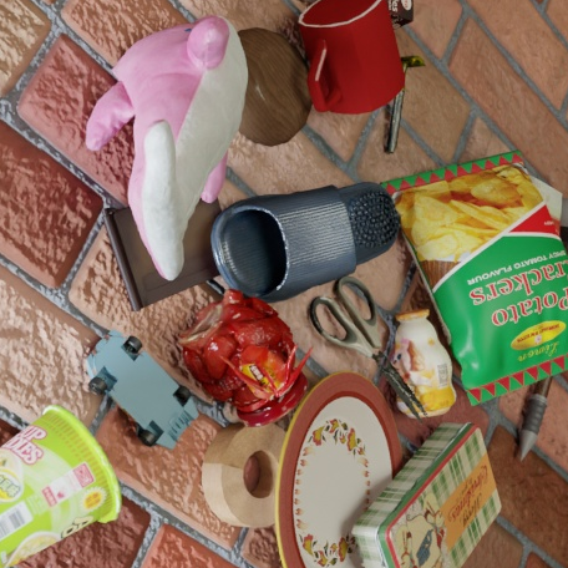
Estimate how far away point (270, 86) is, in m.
1.087
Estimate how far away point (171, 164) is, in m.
0.883
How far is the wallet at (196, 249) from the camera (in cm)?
100.6
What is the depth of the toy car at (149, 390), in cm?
95.6
